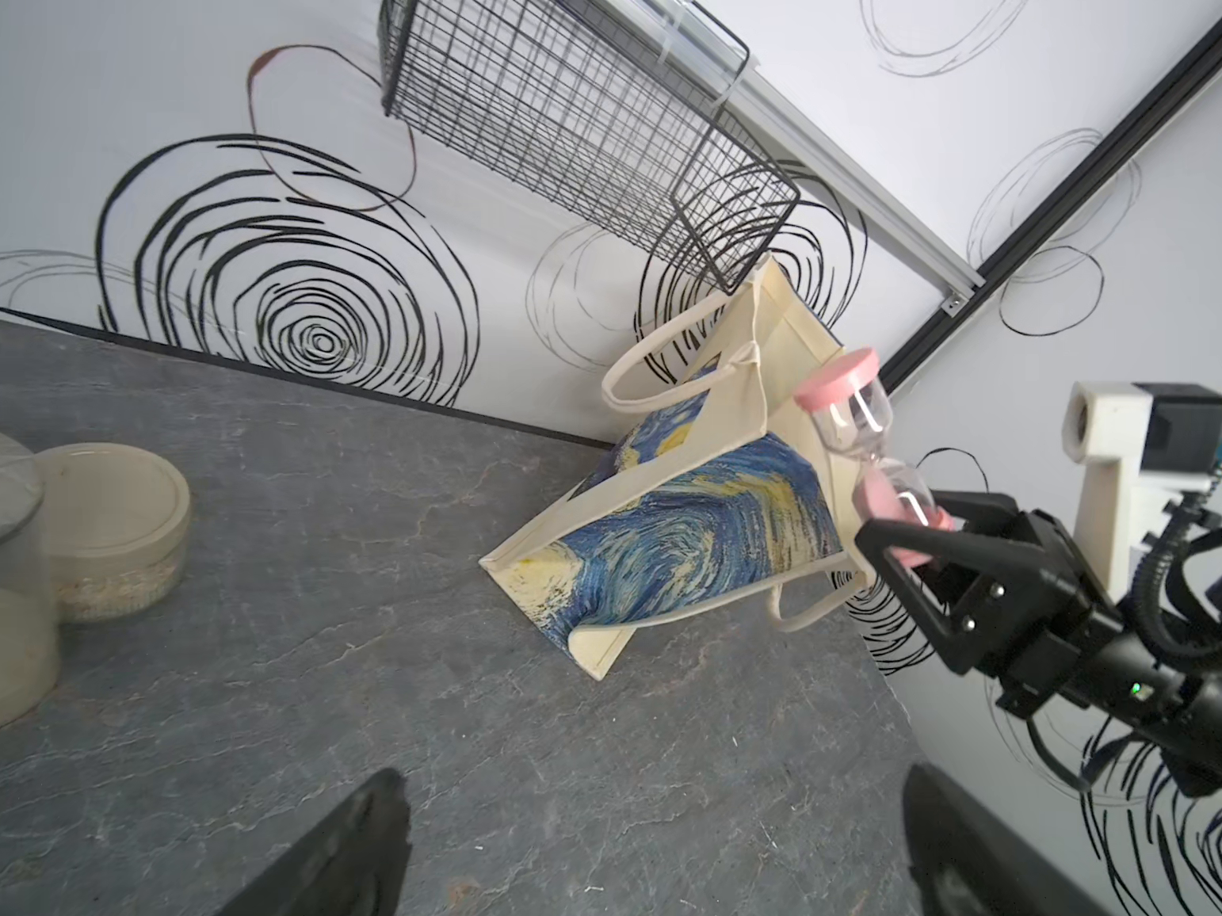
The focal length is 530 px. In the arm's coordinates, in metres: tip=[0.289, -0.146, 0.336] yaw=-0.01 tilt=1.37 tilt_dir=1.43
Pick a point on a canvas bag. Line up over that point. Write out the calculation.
Canvas bag: at (686, 527)
Where the gripper would land: below the image
Offset right in the image ≈ 0.145 m
Offset up in the image ≈ 0.280 m
Image right, in the arm's axes = (cos(yaw), sin(yaw)) = (cos(-0.01), sin(-0.01)) = (1.000, -0.010)
Image up, in the arm's axes = (-sin(yaw), cos(yaw)) = (0.010, 1.000)
Move = offset right · image right + offset up · image up = 0.145 · (1.000, -0.010) + 0.280 · (0.010, 1.000) = (0.148, 0.279) m
Target = tip + move = (0.289, -0.146) + (0.148, 0.279) = (0.437, 0.133) m
Distance to move = √(0.148² + 0.279²) = 0.316 m
Lined up before moving (within 0.02 m)? 0.316 ≥ 0.02, so no
